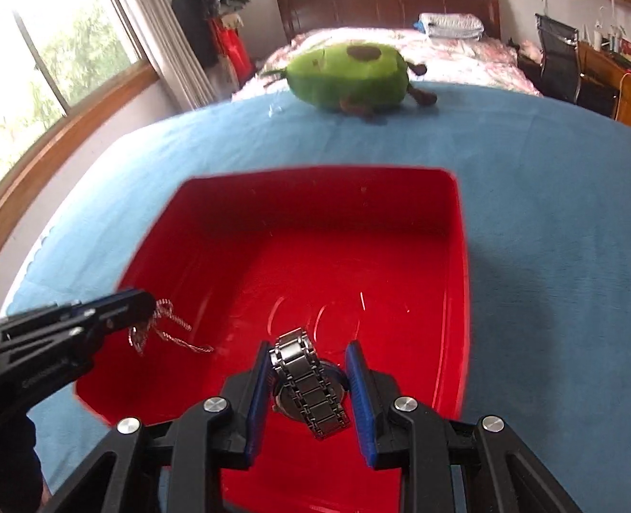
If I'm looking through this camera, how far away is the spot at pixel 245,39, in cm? Approx. 212.1 cm
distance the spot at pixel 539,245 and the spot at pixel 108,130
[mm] Approx. 1836 mm
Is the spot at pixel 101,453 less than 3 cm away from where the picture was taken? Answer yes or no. No
